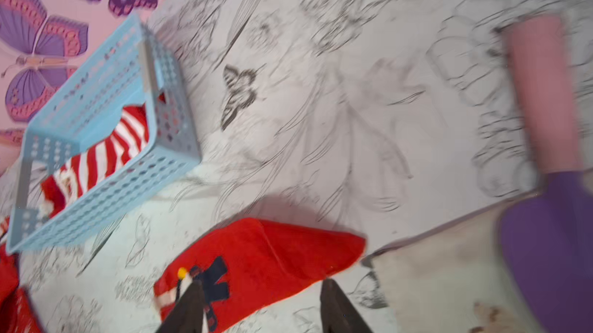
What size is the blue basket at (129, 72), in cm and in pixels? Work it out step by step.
Real size ≈ 31.4 cm
Edge pixels: (9, 233), (181, 74)
Size in the image = √((181 − 9)² + (233 − 74)²) = 234 px
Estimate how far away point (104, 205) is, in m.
0.305
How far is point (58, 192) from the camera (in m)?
0.393
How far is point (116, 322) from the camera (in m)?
0.319
